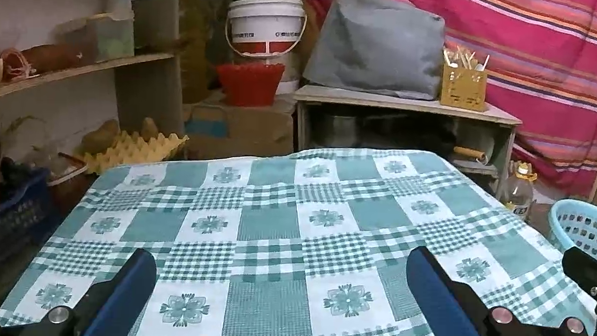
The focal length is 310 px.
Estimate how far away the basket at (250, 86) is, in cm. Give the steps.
Physical size ≈ 17.6 cm
Edge pixels: (222, 85), (278, 85)
Size in pixels = 278 - 222 = 56 px
Depth = focal length × physical size / size in pixels = 310 × 17.6 / 56 = 97.4 cm
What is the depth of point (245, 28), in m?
1.03
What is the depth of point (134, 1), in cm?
77.4
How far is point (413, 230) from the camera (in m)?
0.38
